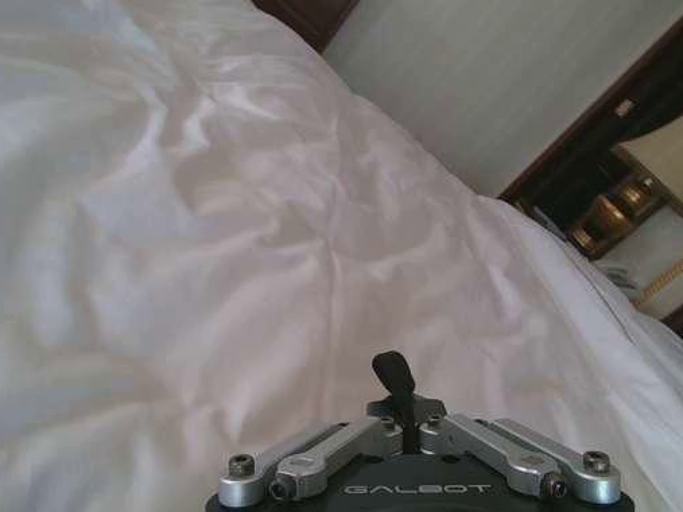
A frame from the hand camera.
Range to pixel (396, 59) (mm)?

3193 mm

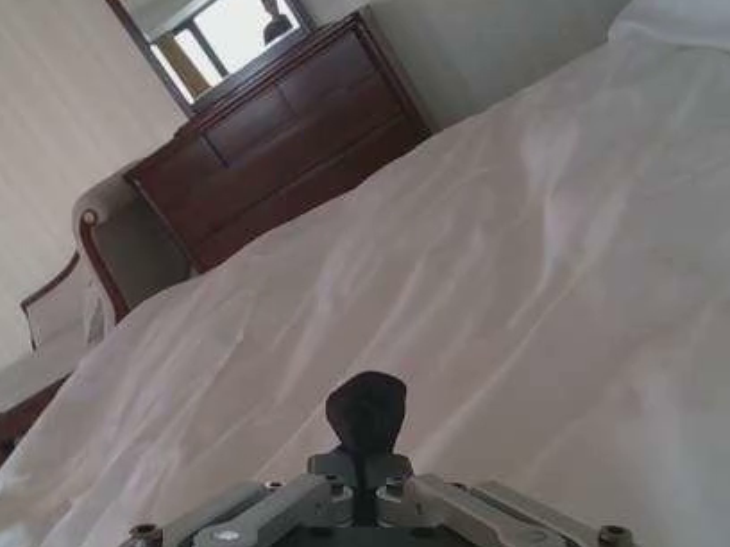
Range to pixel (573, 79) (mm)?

1039 mm

